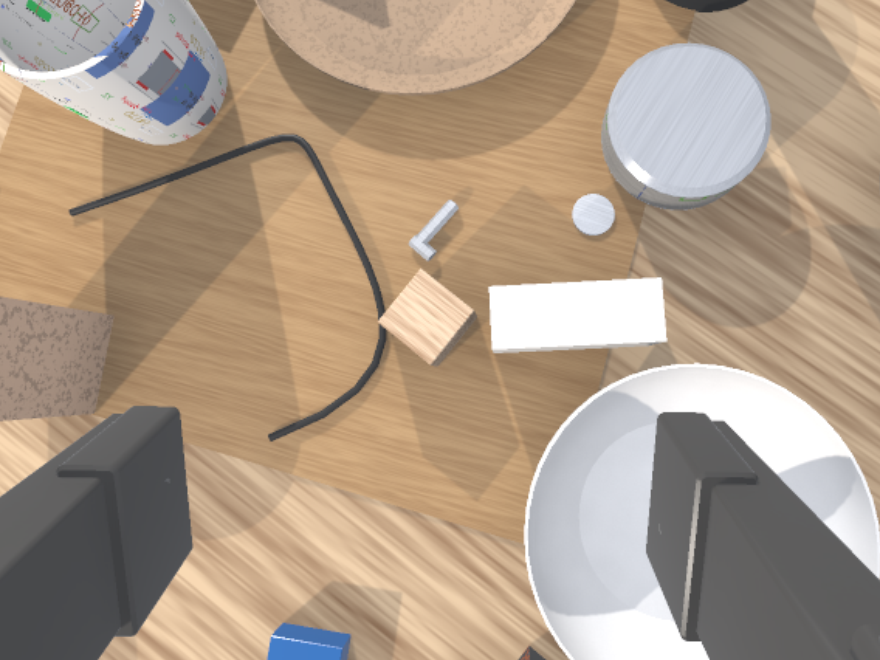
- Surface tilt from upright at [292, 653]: 90°
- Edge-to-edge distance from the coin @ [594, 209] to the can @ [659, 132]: 0.010 metres
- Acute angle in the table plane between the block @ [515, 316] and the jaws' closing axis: 3°
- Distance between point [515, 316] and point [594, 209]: 0.089 metres
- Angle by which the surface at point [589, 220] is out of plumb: 90°
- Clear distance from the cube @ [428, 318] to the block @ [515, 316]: 0.008 metres
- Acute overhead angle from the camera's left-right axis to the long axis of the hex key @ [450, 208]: 48°
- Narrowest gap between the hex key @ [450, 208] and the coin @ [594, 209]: 0.065 metres
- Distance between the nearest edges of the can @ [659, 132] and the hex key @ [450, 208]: 0.087 metres
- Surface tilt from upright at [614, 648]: 40°
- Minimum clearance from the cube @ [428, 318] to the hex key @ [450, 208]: 0.009 metres
